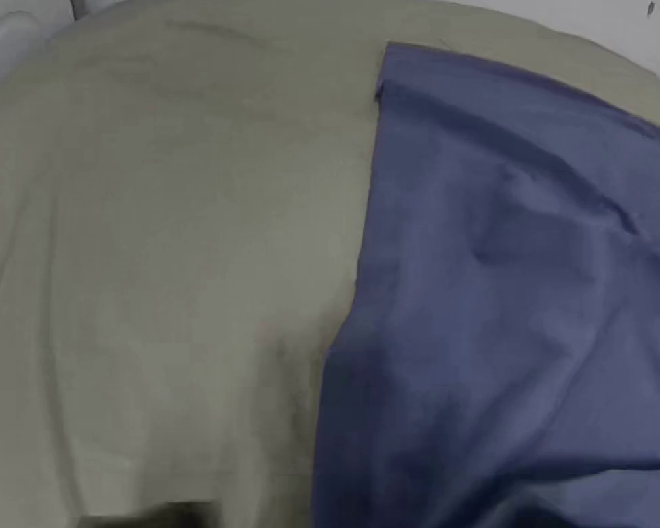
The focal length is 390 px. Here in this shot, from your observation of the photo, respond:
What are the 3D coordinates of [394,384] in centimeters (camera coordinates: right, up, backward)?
(2.3, -4.4, -13.4)

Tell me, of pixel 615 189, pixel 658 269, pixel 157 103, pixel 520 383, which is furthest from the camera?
pixel 157 103

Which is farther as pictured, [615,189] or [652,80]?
[652,80]

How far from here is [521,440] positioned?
0.119 m

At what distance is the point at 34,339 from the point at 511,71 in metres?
0.476

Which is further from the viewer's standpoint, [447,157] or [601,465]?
[447,157]

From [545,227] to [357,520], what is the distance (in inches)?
7.02

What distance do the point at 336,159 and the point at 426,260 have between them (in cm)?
9.5

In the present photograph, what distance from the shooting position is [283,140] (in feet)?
0.820

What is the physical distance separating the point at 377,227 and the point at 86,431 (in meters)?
0.162

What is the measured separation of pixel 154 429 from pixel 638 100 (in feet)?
2.306

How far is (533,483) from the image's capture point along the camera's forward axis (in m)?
0.111

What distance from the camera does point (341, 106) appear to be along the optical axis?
0.285 meters

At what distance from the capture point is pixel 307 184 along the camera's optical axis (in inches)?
8.58

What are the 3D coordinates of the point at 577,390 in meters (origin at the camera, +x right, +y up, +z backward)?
(0.106, -0.050, -0.135)

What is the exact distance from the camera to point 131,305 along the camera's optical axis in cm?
16.5

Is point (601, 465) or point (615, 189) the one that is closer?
point (601, 465)

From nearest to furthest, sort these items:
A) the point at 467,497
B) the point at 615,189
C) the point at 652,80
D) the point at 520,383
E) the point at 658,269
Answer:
the point at 467,497 → the point at 520,383 → the point at 658,269 → the point at 615,189 → the point at 652,80

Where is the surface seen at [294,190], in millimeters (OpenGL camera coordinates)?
(-20, 41, -214)

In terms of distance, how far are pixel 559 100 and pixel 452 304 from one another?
317 millimetres

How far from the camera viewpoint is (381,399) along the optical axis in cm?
13.1

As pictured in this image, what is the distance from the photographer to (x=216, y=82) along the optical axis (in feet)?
1.061

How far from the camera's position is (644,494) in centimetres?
10.4
